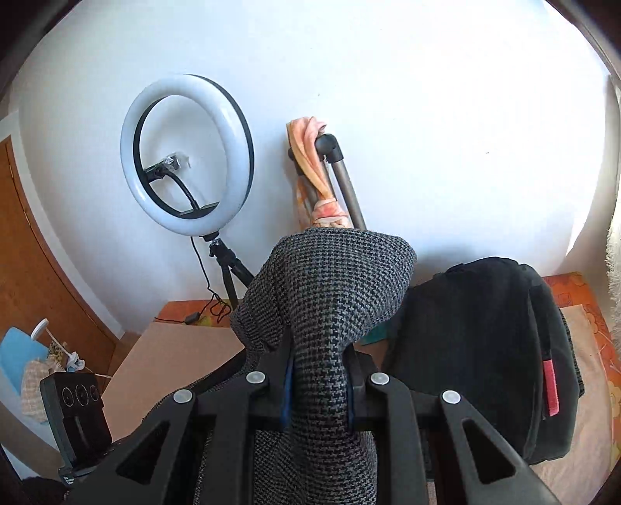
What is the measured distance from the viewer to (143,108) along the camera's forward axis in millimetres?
216

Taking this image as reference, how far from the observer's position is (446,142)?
0.812ft

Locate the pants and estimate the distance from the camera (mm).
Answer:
[326, 279], 113 mm

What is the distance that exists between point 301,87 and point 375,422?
0.35 metres

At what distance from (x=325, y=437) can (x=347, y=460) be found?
17 mm

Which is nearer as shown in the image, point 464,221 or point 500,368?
point 500,368

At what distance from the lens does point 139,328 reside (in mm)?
1153

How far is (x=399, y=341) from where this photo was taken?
0.851 feet

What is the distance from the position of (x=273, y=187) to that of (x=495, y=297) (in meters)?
0.35

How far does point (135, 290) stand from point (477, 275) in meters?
1.10

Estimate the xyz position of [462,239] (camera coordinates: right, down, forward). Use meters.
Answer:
(0.237, -0.046, 0.327)

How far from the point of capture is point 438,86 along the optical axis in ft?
0.66

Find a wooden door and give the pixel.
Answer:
(35, 272)

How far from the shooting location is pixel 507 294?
21.0cm

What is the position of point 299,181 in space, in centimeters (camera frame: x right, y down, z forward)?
(-1.8, -11.8, 31.0)

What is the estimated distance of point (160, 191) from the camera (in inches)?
17.07

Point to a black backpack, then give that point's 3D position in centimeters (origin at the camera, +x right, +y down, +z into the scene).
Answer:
[485,349], at (17.6, 8.2, 18.8)

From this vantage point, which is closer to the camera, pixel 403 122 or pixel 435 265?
pixel 403 122

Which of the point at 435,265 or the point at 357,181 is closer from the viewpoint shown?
the point at 357,181

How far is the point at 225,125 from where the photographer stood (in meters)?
0.22
